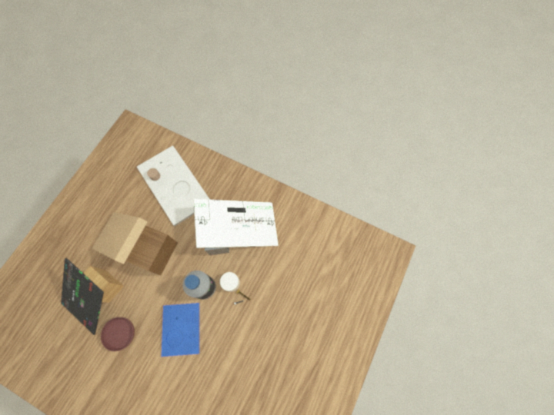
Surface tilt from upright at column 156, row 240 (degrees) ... 90
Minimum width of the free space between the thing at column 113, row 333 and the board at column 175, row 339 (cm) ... 6.3
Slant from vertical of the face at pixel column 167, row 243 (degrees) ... 1
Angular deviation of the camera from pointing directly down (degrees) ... 19
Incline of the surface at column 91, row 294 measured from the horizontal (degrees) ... 48
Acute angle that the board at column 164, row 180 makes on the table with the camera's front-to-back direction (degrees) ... 35
